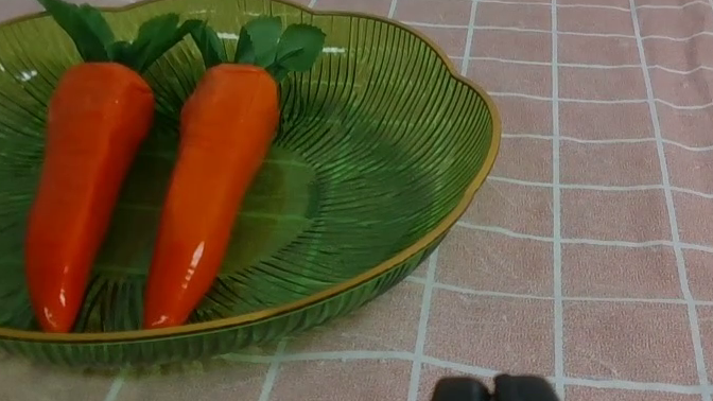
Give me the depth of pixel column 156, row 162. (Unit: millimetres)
about 418 mm
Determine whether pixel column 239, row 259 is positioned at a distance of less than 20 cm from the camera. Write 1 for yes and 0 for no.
0
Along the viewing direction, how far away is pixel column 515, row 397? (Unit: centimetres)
about 10.7 cm
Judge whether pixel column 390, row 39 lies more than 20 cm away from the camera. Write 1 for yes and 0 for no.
1
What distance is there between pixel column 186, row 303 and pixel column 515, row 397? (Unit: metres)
about 0.241 m
